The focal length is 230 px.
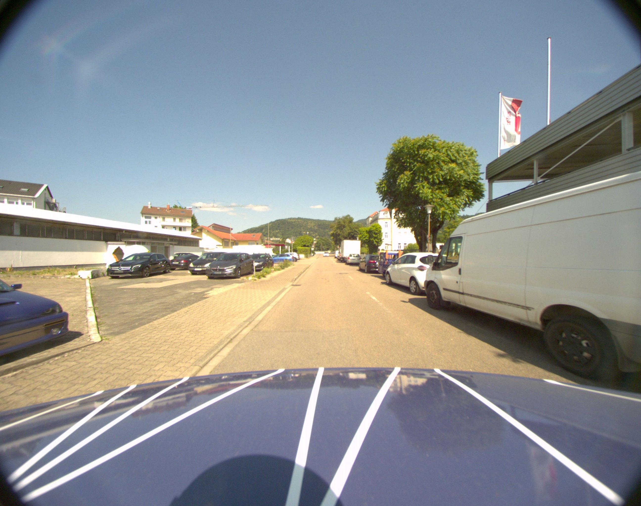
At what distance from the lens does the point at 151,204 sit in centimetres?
6999

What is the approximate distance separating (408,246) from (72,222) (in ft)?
238

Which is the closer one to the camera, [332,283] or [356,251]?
[332,283]

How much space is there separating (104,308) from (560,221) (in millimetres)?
10641

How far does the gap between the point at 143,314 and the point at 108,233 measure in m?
19.0

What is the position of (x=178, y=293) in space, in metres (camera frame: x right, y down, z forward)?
(-5.71, 1.50, 8.96)

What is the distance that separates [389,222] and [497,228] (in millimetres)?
77295

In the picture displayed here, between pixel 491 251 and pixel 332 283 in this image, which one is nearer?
pixel 491 251

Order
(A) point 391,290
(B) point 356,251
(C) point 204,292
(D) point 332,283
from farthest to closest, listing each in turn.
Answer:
(B) point 356,251
(D) point 332,283
(A) point 391,290
(C) point 204,292

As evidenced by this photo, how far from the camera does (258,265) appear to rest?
1789 centimetres

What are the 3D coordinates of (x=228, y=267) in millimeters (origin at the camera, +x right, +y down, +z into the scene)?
(-5300, 702, 12833)

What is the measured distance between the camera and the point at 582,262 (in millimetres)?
2664

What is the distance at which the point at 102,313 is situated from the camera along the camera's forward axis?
6316 mm

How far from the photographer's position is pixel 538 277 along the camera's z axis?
3.14 m

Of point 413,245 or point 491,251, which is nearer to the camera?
point 491,251

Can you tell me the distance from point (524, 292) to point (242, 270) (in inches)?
518

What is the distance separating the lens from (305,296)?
343 inches

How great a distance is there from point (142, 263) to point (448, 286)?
16278mm

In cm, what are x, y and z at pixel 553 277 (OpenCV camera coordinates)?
(305, 28, 296)

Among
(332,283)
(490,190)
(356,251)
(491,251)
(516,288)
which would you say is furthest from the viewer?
(356,251)

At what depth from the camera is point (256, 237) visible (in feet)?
213

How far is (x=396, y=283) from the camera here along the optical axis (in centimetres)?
974

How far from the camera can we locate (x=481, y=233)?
441 cm
